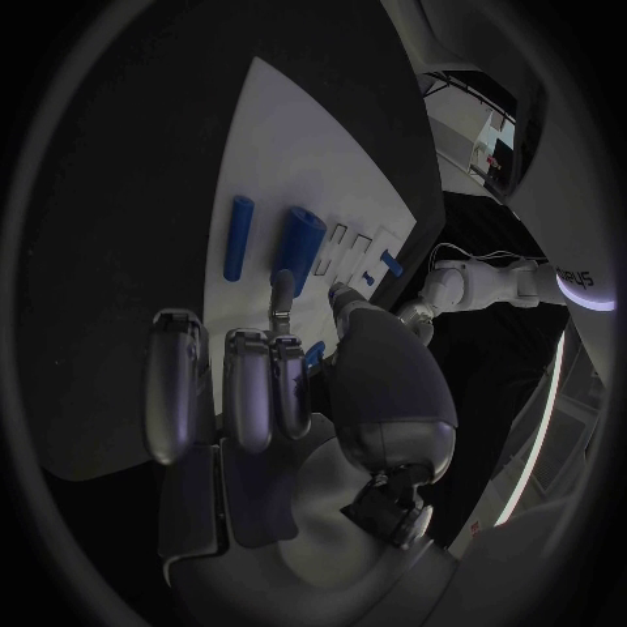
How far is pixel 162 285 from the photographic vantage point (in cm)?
10.5

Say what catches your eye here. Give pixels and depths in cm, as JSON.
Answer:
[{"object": "thick cylinder", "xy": [303, 247], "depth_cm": 13.0}]

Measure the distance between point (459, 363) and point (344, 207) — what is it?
101.3cm

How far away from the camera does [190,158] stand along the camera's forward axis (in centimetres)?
7.3

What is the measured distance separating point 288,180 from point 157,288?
0.388 ft

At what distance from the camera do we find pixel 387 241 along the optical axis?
0.903 ft

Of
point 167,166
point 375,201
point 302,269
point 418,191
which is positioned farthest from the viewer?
point 418,191

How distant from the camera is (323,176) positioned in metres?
0.134

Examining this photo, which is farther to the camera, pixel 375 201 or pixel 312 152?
pixel 375 201

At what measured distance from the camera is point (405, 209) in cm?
26.3

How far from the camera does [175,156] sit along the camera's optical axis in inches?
2.63

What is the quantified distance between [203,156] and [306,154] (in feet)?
0.240

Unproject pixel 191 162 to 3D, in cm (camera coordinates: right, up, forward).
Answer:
(-6.8, 7.0, 7.5)

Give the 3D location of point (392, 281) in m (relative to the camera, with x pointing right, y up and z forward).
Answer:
(0.251, 0.075, 0.490)

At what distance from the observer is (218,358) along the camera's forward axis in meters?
0.187

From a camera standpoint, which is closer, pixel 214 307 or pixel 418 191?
pixel 214 307

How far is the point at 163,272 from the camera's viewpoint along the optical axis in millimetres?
101

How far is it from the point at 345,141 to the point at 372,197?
0.083 m
